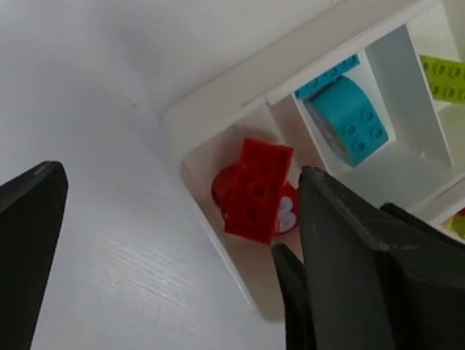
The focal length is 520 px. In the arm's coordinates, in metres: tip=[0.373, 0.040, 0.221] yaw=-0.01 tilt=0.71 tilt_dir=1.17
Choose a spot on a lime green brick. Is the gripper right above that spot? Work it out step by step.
Lime green brick: at (451, 79)
Going straight down, the gripper lands at: (91, 72)
Error right in the picture ~ 0.271 m
Error up in the picture ~ -0.011 m
Picture right, in the arm's axes = (cos(yaw), sin(yaw)) = (cos(-0.01), sin(-0.01)) = (1.000, -0.010)
Picture up, in the arm's axes = (-sin(yaw), cos(yaw)) = (0.010, 1.000)
Move = error right * picture right + error up * picture up = 0.271 * (1.000, -0.010) + (-0.011) * (0.010, 1.000) = (0.271, -0.014) m
New position = tip + move = (0.373, 0.040) + (0.271, -0.014) = (0.644, 0.026) m
Length of the move = sqrt(0.271**2 + (-0.014)**2) = 0.271 m
Lined up (within 0.02 m)? 0.271 >= 0.02, so no
